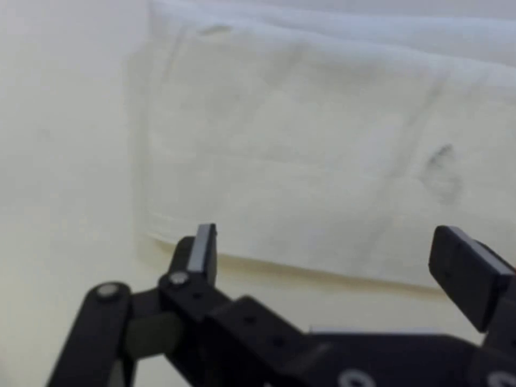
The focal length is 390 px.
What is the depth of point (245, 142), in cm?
24.1
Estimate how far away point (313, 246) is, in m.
0.259
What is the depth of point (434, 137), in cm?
23.3
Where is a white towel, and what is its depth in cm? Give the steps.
Location: (337, 144)
Opposite edges: (327, 270), (367, 43)
Size in pixels = sqrt((367 - 327)^2 + (270 - 43)^2) = 230 px
Actual size ≈ 14.2 cm
Depth = focal length * actual size / size in pixels = 390 * 14.2 / 230 = 24.1 cm
